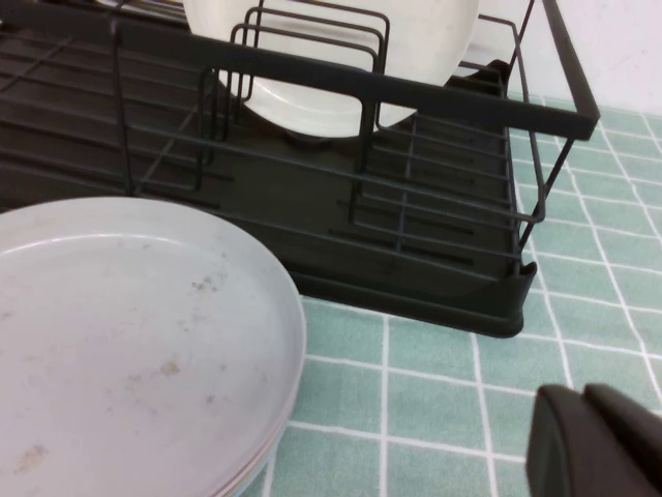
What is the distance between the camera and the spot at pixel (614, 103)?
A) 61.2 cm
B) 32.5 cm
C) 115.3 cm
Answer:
A)
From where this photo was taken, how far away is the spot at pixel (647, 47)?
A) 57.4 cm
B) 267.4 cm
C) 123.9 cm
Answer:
A)
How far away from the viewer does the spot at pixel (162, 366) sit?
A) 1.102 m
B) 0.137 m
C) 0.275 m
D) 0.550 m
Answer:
C)
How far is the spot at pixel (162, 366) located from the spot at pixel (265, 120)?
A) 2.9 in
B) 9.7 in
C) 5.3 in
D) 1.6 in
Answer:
B)
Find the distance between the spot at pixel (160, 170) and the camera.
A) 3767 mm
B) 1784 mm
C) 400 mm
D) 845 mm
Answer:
C)
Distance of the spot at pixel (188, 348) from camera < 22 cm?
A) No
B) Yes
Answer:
A)
